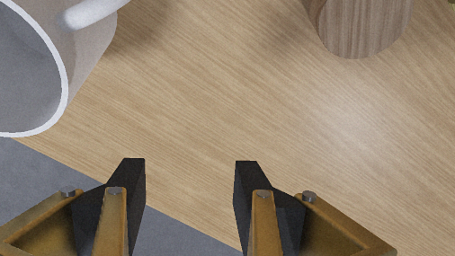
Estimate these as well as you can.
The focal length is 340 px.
**How far sideways, vertically and forward or back is the mug from the tool tip? Roughly is fine.**
12 centimeters to the left, 4 centimeters up, 9 centimeters forward

**I'm trying to aim at the cylinder — tell me the sideways and up/down shift. Roughly is fine.**
9 centimeters to the right, 7 centimeters up

**In a straight line, how far is the point at (178,48) from the fingertips? Roughly is fine.**
approx. 12 centimeters

